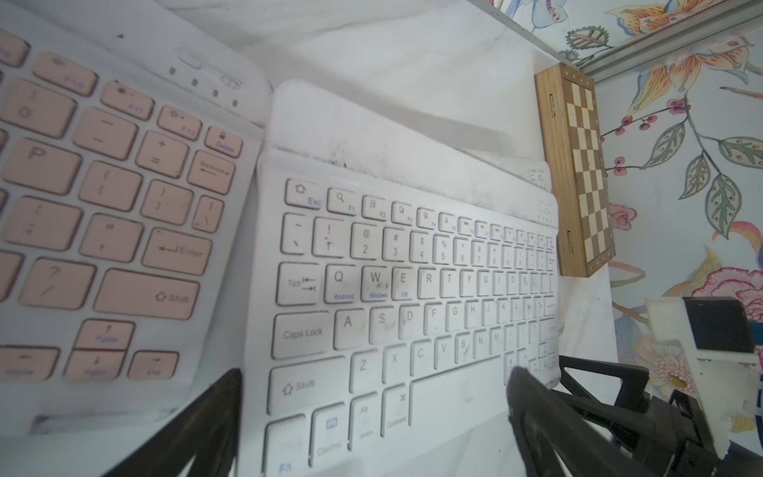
Is the pink keypad at column 102, row 206 on the left or right of the gripper as seen in the photo? Answer: left
How far forward must the end effector still travel before its fingertips come level with the pink keypad at column 102, row 206? Roughly is fine. Answer: 1 inch
